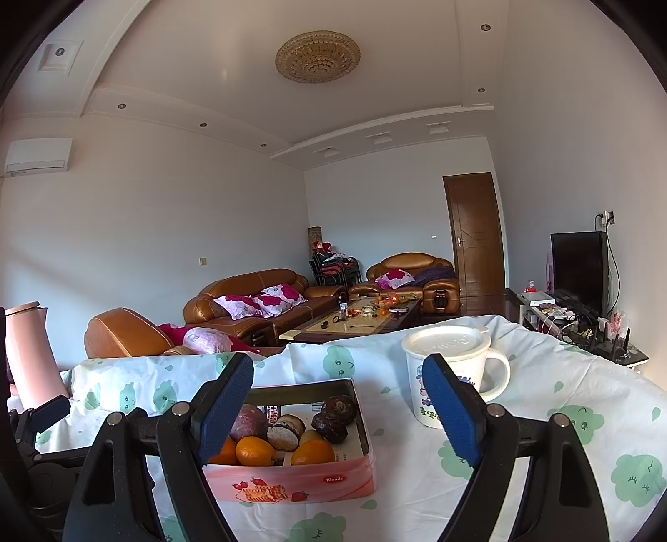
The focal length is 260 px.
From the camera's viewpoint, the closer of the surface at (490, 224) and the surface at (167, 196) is the surface at (167, 196).
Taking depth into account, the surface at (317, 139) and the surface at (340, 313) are 2.89m apart.
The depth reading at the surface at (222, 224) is 3.03m.
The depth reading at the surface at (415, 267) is 3.85m.
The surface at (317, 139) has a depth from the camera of 3.54m.
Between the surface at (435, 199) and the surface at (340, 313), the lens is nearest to the surface at (340, 313).
